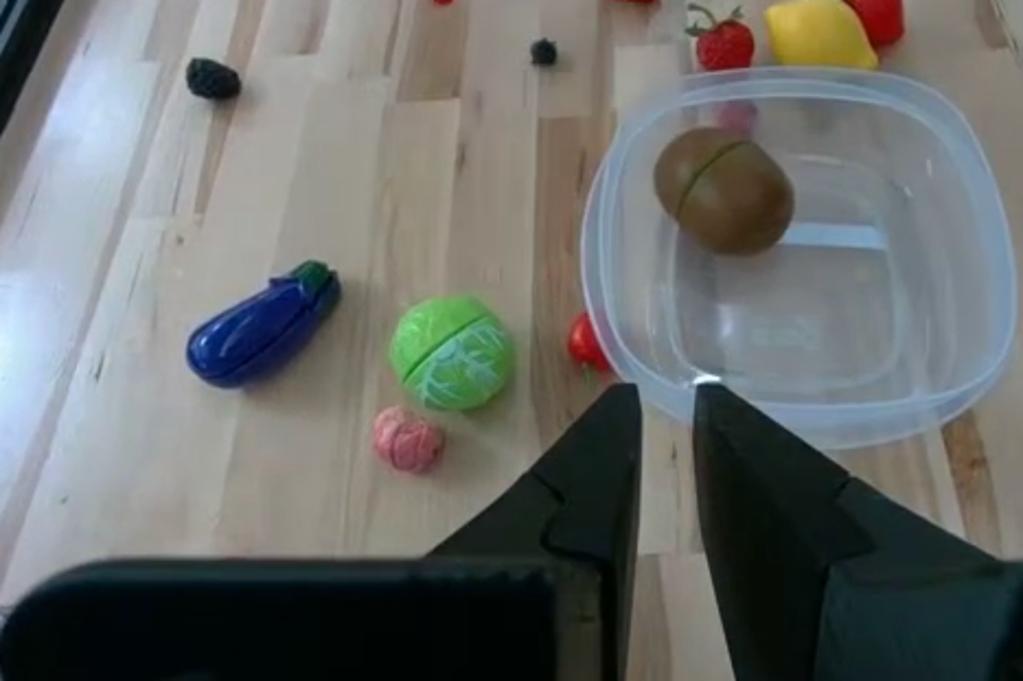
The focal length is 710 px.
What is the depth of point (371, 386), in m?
0.323
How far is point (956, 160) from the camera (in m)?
0.353
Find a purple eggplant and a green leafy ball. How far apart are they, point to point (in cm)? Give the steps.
Purple eggplant: pixel (255, 336), depth ~ 31.3 cm
Green leafy ball: pixel (450, 344), depth ~ 29.2 cm
Gap in the image plane ~ 9.2 cm
Depth gap = 31.3 - 29.2 = 2.1 cm
Straight-line distance = sqrt(gap in the image plane**2 + depth gap**2) = sqrt(9.2**2 + 2.1**2) = 9.4 cm
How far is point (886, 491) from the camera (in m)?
0.287
